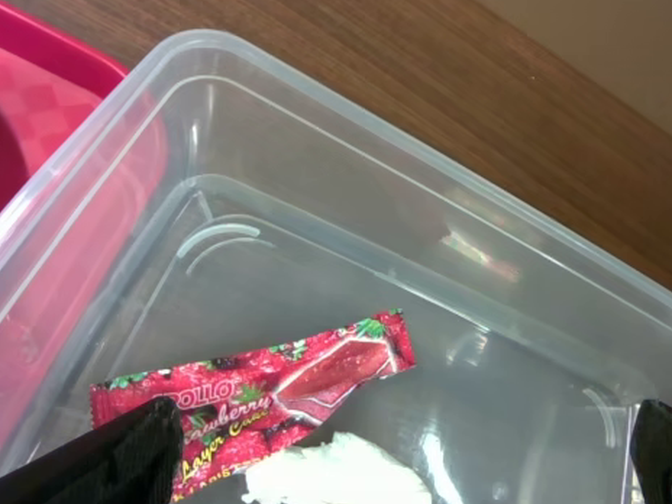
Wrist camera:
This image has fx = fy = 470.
> Which way should you move, and how far in each direction, so you point directly at the crumpled white napkin at (333,475)?
1.2 in to the left and 3.7 in down
> Which way should you move, and how far in each direction, so you point directly at the red tray at (35,90)?
6.5 in to the left and 1.9 in up
> Left or right: which way must the jaws travel to line up with the wrapper at (261,374)?
left
> How far ahead of your fingertips is the tub at (529,238), counting only the way the gripper faces?
around 4.0 in
